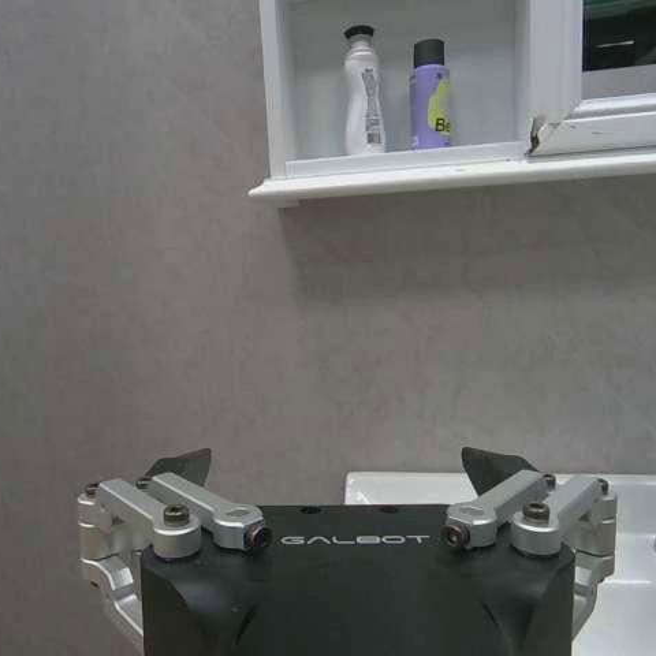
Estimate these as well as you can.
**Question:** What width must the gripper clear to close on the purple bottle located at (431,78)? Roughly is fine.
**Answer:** 4 cm

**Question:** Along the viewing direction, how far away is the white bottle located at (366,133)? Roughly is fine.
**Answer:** 60 cm

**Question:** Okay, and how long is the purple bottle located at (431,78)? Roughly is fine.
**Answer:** 12 cm

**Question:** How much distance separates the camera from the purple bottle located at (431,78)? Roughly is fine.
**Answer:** 58 cm

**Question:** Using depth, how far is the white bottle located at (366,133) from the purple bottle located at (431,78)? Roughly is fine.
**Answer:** 9 cm

